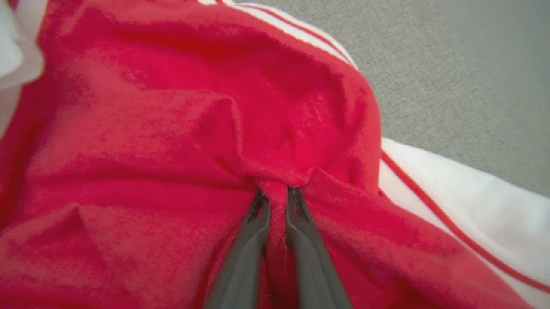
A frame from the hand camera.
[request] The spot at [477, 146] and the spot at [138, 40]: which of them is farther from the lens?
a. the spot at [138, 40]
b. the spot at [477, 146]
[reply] b
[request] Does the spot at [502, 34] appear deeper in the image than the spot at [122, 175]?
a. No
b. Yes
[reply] b
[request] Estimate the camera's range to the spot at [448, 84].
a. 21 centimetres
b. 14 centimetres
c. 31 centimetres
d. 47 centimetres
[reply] b
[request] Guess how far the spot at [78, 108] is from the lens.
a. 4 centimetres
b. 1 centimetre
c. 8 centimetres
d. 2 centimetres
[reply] c
